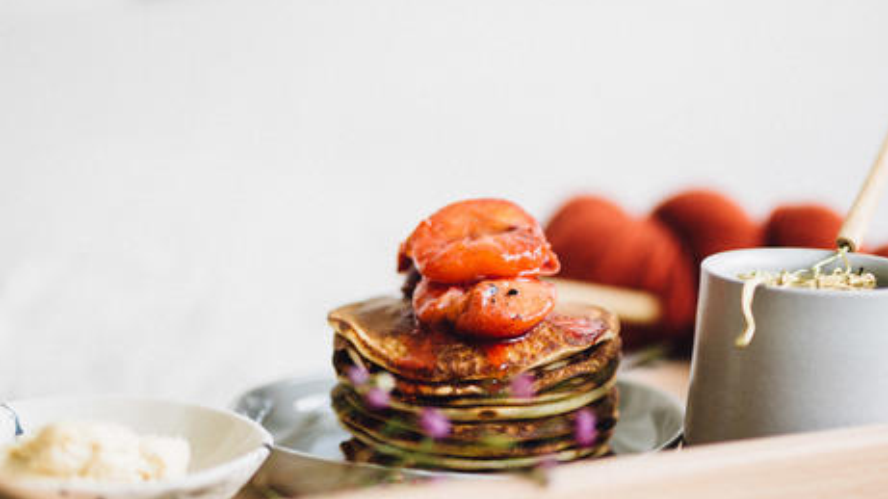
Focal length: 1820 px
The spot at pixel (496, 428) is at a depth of 64.0 cm.
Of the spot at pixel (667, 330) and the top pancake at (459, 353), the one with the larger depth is the spot at pixel (667, 330).
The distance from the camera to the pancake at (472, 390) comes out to 63.8 cm.
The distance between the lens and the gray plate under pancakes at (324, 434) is 70.5 cm.
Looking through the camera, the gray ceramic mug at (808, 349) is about 63.1 cm away.
